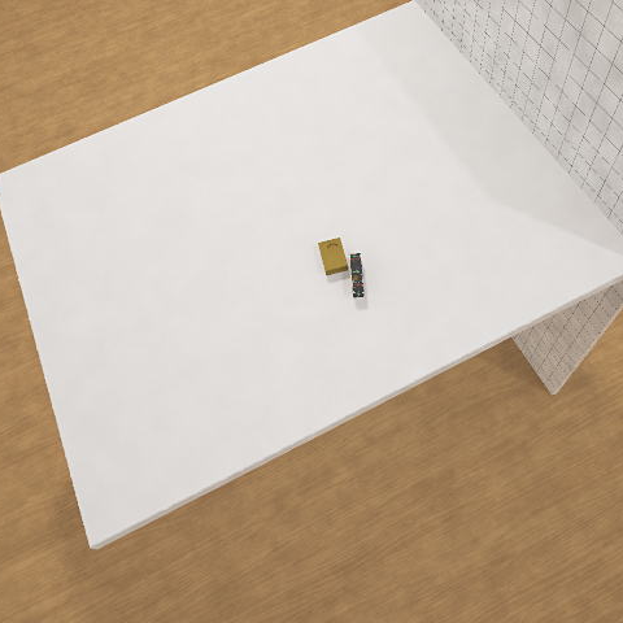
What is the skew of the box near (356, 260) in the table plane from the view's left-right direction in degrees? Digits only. 88
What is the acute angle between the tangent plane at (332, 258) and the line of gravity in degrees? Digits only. 88
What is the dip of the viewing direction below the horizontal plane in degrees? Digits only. 63
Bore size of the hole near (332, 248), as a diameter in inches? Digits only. 0.9
